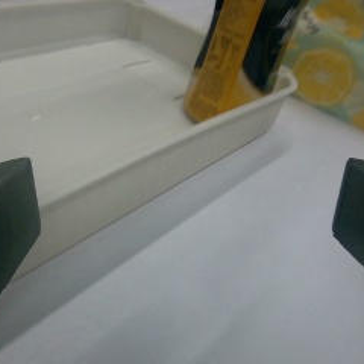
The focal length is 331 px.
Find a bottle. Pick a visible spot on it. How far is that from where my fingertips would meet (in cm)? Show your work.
Where the fingertips would meet: pixel (179, 167), depth ≈ 10.8 cm
Bottle: pixel (238, 52), depth ≈ 19.7 cm
Ahead = object depth − fingertip depth = 19.7 − 10.8 = 8.9 cm
Right of the fingertips ≈ 3.9 cm
Down from the fingertips ≈ -7.3 cm
Total distance = √(ahead² + right² + down²) = √(8.9² + 3.9² + (-7.3)²) = 12.2 cm
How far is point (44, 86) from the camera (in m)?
0.25
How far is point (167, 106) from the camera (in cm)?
25.3
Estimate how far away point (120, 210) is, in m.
0.16
